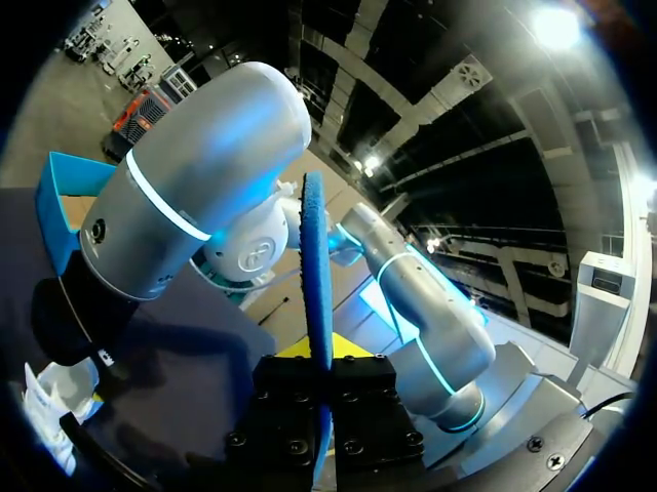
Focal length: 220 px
Prompt: farther from camera: pixel x=455, y=228 or pixel x=183, y=223?
Response: pixel x=455, y=228

Prompt: Pixel x=384, y=141 and pixel x=418, y=79: which one is nearer to the camera?
Response: pixel x=418, y=79

Prompt: From this vantage point, how far off is pixel x=448, y=90, in m? No need to be exact. Leave out the unit.
Response: 3.3

Prompt: Pixel x=370, y=164 is how far from the camera, in m? No need to be exact. Leave out the unit.
Response: 7.7

Prompt: Estimate the distance from the camera to pixel x=434, y=218. Answer in m. No need to be exact. Leave out the unit.
Response: 7.3

